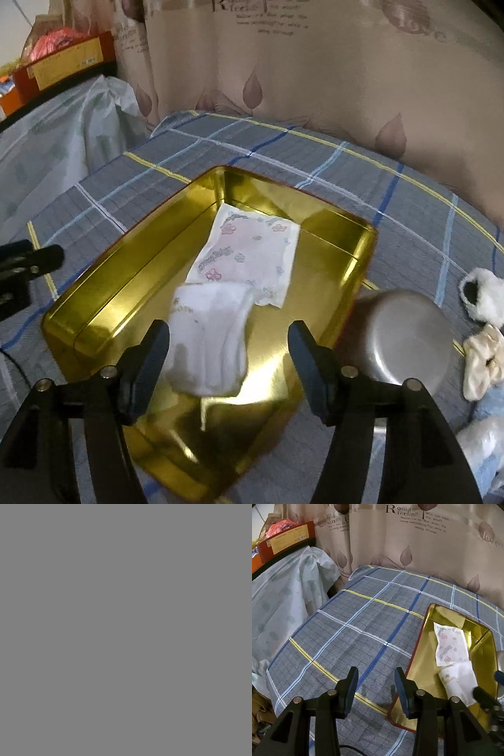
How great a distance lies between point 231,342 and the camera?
0.14 metres

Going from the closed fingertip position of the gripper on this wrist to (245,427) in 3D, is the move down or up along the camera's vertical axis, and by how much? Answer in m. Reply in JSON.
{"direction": "down", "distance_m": 0.077}

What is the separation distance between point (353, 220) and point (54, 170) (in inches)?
32.57

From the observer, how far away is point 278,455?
11.7cm

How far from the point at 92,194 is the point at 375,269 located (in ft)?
1.28

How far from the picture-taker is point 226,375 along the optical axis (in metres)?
0.12

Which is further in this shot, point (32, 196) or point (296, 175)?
point (32, 196)

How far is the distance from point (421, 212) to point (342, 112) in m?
0.20

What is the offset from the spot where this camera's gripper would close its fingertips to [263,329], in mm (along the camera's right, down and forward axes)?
(21, 17, 51)

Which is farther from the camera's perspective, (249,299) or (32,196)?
(32,196)

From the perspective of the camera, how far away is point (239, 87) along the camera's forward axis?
423mm

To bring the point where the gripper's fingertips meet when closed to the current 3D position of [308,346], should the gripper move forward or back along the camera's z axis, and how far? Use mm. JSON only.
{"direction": "back", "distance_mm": 35}

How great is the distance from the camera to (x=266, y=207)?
9.81 inches

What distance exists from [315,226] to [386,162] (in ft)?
0.73

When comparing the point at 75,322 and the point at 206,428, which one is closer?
the point at 206,428

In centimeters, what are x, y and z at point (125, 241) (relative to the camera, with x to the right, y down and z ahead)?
(-10.5, -1.0, 17.9)

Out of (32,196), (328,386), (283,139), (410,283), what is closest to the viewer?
(328,386)

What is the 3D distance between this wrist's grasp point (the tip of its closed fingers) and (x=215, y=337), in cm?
2.1

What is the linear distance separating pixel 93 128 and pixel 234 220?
2.303 ft

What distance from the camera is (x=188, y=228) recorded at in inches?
9.46

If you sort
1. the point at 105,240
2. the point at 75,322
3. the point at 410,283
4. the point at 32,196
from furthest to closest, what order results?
1. the point at 32,196
2. the point at 105,240
3. the point at 410,283
4. the point at 75,322

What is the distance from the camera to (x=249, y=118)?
1.453ft

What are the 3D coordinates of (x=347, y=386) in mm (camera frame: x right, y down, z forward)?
(34, 46, 69)

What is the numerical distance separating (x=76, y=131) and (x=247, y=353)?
0.80 metres

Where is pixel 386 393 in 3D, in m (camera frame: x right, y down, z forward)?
(0.050, 0.050, 0.065)

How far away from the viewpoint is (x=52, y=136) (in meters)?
0.48

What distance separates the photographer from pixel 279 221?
0.24 meters
